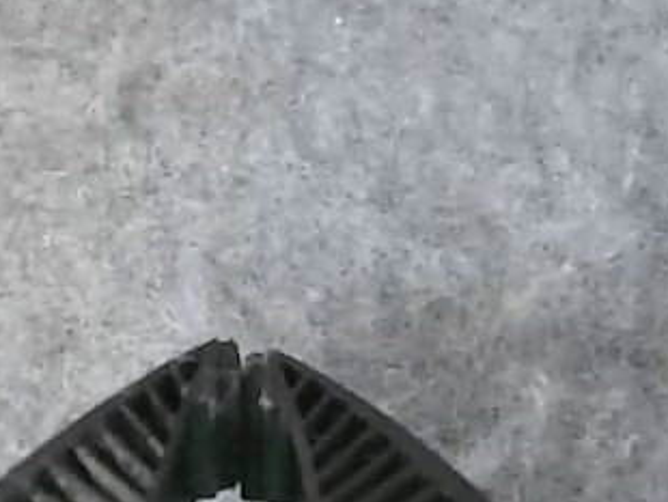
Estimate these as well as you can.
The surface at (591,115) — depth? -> The surface at (591,115) sits 16.5cm from the camera.
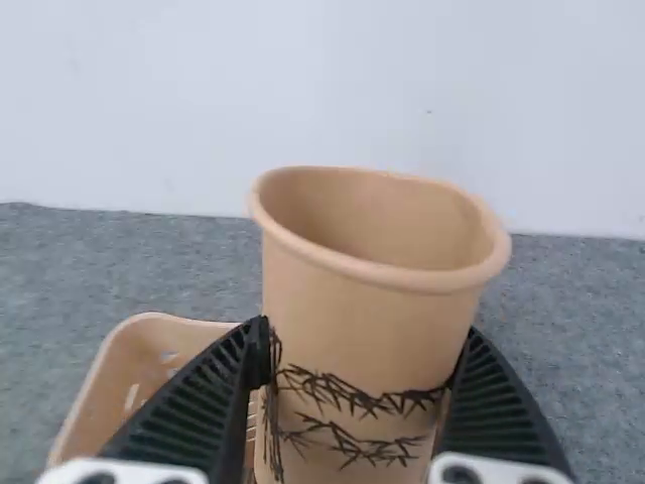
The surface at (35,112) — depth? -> The surface at (35,112) sits 39.7cm from the camera.
